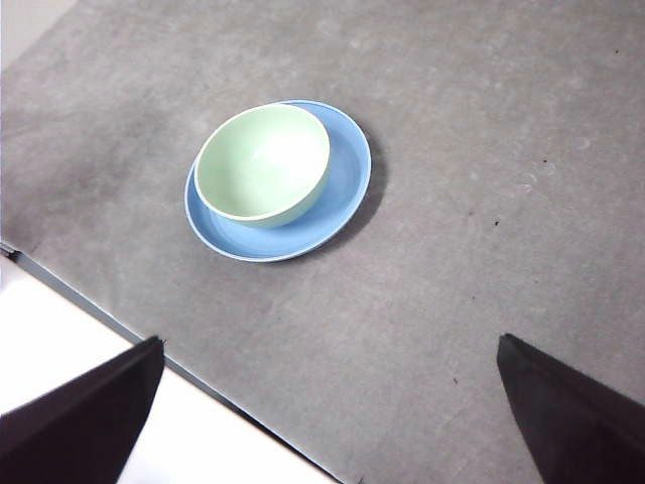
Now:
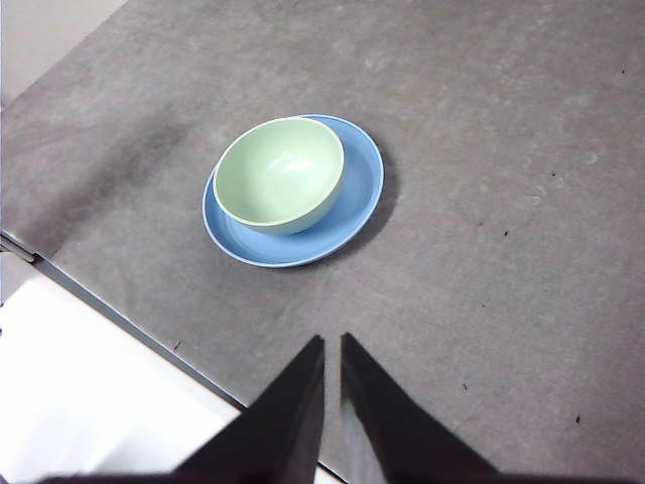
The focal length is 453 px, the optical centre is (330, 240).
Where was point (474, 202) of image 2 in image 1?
[464, 190]
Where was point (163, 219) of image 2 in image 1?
[145, 212]
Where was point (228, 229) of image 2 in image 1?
[212, 221]
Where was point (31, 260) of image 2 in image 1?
[12, 256]
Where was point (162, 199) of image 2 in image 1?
[144, 190]
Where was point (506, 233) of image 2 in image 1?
[496, 223]
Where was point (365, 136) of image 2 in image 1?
[351, 123]
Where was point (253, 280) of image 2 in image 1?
[239, 275]
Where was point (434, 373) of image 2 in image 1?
[425, 368]
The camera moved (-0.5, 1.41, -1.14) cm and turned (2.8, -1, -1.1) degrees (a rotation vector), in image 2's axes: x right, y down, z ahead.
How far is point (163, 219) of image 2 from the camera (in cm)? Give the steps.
Match in image 1: (145, 212)
Lens distortion: small
With the camera's turn undone = (145, 212) rotated by (-2.8, 1, 1.1) degrees = (155, 231)
Parallax in y = 231 - 219 = 12 px
Pixels from centre = 231 - 240 = -9 px
Depth = (focal length * move down - pixels from centre * move ahead) / parallax = (453 * 1.41 - (-9) * (-1.14)) / 12 = (638.73 - 10.26) / 12 = 628.47 / 12 = 52.4 cm
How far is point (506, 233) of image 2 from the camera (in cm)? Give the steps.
Match in image 1: (496, 223)
Lens distortion: small
With the camera's turn undone = (496, 223) rotated by (-2.8, 1, 1.1) degrees = (505, 248)
Parallax in y = 248 - 233 = 15 px
Pixels from centre = 248 - 240 = 8 px
Depth = (focal length * move down - pixels from centre * move ahead) / parallax = (453 * 1.41 - 8 * (-1.14)) / 15 = (638.73 - (-9.12)) / 15 = 647.85 / 15 = 43.2 cm
